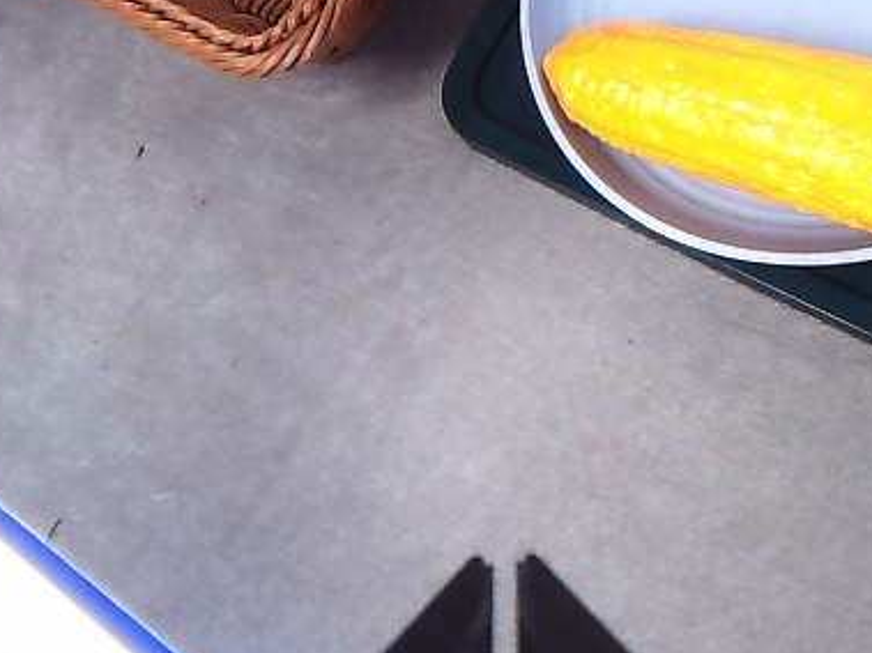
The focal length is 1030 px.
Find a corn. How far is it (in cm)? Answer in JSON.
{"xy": [852, 139], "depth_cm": 28.8}
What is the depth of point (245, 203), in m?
0.417
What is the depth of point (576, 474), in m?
0.343
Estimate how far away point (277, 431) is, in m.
0.386
